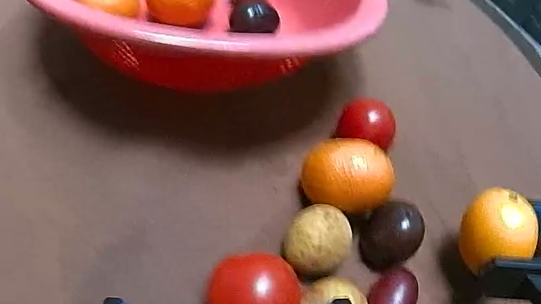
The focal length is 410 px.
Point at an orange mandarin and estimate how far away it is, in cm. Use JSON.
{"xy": [346, 175], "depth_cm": 15.1}
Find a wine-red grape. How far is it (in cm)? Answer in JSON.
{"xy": [393, 300], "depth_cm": 14.2}
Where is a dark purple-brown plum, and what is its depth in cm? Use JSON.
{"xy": [393, 235], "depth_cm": 15.1}
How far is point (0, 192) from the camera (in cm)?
15.0
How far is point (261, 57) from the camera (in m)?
0.138
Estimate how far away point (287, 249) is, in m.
0.151
